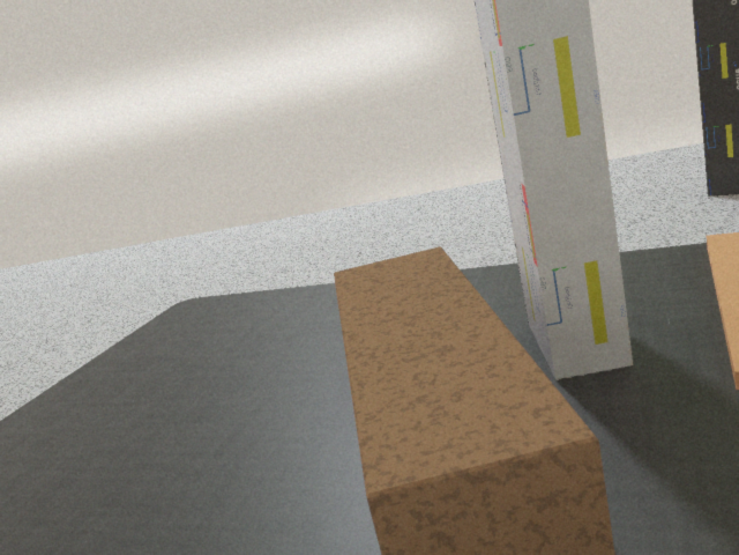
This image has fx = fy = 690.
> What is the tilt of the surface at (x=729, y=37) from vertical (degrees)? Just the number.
0
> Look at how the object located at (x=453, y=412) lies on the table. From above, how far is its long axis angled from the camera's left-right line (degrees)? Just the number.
85
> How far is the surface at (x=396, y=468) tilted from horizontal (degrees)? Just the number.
0
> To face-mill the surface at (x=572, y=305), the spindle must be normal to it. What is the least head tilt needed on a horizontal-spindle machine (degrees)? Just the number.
0
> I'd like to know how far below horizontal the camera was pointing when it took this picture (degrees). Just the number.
17
